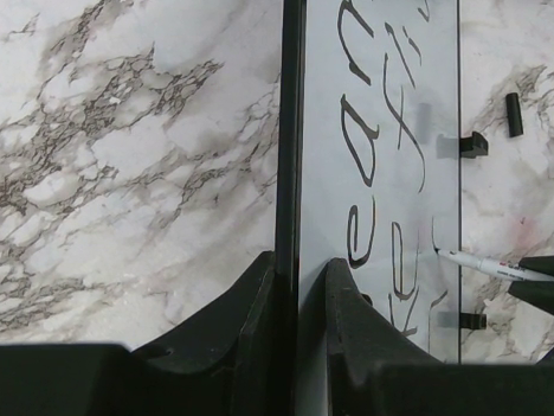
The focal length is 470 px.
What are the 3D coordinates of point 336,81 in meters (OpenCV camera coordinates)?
(0.020, -0.043, 0.157)

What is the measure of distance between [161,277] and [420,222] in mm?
210

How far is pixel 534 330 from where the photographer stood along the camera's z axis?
39.8 cm

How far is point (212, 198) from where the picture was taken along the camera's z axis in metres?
0.382

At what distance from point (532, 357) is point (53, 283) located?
40.6cm

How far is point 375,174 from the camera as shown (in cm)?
19.0

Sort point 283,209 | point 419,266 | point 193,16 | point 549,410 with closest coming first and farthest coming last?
point 549,410, point 283,209, point 419,266, point 193,16

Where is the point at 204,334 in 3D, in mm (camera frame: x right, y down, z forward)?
(-13, 23, 86)

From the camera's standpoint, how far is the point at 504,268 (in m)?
0.268

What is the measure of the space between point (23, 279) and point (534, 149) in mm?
450

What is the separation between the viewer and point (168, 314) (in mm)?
368

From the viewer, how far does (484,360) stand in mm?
387

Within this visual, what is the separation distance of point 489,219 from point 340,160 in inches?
11.88

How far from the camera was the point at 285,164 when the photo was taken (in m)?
0.130

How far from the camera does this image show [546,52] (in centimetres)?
43.0

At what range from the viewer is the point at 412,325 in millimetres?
239

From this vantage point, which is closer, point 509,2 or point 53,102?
point 53,102

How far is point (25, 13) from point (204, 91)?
151 mm

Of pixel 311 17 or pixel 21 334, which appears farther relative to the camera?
pixel 21 334

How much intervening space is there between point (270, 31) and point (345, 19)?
0.833ft

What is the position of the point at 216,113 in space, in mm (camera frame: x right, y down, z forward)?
(-50, -78, 389)

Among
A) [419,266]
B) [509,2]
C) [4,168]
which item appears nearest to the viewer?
[419,266]
